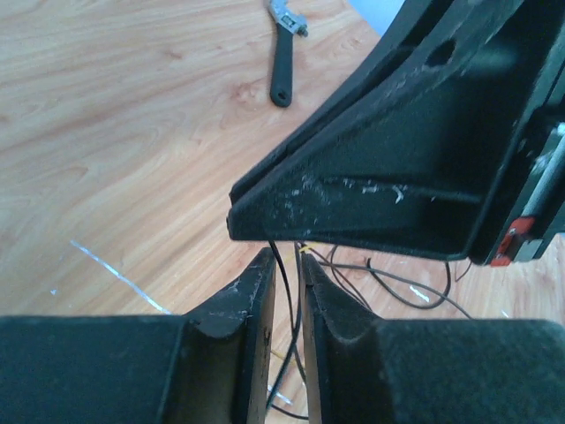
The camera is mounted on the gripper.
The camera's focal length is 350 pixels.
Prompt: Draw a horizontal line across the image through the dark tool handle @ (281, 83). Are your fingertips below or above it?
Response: below

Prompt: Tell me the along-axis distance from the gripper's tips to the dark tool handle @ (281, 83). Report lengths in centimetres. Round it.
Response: ~25cm

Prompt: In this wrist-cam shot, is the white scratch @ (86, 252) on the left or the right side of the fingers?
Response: left

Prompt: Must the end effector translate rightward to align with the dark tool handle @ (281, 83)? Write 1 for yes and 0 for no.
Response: 0

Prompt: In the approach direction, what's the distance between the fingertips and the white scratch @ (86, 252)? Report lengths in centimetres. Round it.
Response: ~3cm

